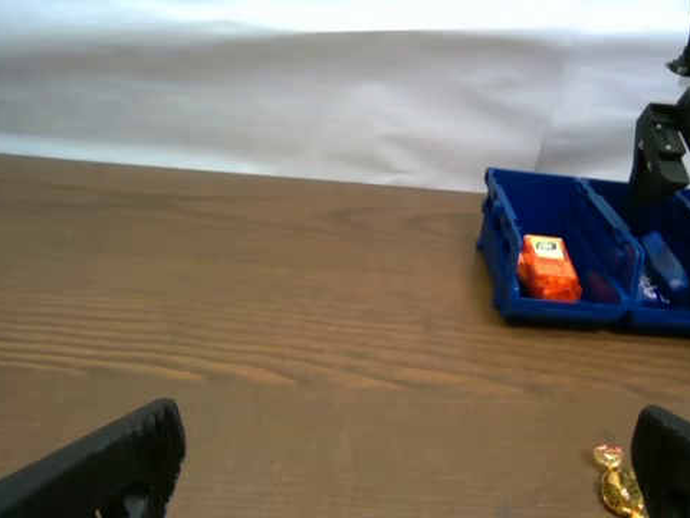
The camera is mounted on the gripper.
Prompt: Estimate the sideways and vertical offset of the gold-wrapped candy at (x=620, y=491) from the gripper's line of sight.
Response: 12.0 cm to the right, 16.2 cm down

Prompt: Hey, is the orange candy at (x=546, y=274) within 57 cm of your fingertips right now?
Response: yep

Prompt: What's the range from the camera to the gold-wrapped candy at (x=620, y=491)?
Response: 26.4 cm

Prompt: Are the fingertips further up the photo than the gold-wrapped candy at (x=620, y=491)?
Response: yep

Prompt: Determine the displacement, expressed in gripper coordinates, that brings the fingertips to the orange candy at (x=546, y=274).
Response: 10.6 cm to the right, 10.9 cm down, 27.8 cm forward

